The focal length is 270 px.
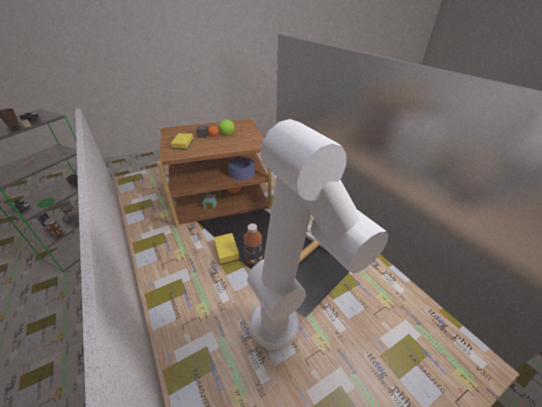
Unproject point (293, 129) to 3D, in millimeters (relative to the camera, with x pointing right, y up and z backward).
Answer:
(37, 123, -451)

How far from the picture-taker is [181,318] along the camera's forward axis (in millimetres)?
814

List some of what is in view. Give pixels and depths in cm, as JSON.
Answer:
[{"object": "bottle", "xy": [253, 245], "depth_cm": 90.7}, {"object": "sponge", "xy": [182, 141], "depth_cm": 101.3}]

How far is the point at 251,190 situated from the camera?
4.274 ft

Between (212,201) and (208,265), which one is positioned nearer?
(208,265)

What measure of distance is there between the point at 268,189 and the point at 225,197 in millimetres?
232

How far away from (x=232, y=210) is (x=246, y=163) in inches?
8.48

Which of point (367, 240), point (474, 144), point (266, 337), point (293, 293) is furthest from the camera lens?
point (474, 144)

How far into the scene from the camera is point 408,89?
0.92 m

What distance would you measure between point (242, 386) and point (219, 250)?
431mm

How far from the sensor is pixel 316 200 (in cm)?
47.2

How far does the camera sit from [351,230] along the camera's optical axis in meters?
0.50

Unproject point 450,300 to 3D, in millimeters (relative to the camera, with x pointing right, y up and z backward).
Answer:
(691, -371, -1032)

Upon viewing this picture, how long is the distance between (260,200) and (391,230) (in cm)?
59.8

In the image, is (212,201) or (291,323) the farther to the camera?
(212,201)

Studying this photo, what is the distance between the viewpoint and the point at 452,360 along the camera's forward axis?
0.72 metres

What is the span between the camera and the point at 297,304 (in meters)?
0.66

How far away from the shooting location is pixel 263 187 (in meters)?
1.35
